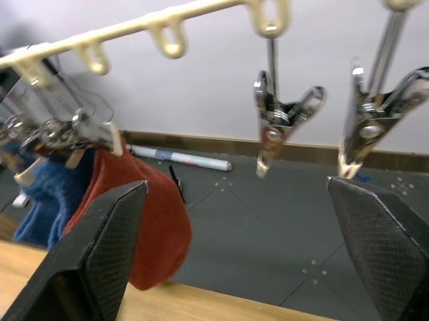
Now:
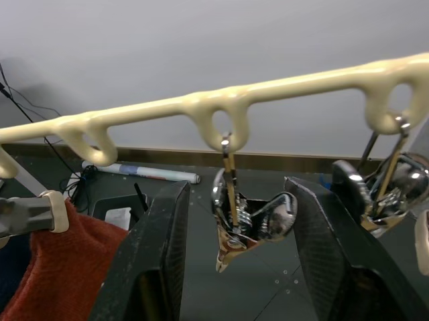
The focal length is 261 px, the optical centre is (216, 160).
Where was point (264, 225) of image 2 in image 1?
moved
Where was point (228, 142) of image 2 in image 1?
moved
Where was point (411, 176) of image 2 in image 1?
moved
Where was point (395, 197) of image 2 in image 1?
moved
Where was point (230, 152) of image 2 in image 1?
moved
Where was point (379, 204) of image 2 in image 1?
moved
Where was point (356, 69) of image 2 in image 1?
moved
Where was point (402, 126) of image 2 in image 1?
moved
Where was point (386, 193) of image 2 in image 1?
moved
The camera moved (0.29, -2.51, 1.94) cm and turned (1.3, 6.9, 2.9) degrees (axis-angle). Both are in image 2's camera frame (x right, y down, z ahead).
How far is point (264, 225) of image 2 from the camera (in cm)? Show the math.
In image 1: it moved, so can't triangulate
Depth by eye ≈ 9.1 cm
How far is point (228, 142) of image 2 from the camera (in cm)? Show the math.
In image 1: it moved, so can't triangulate
Depth by eye ≈ 8.2 cm
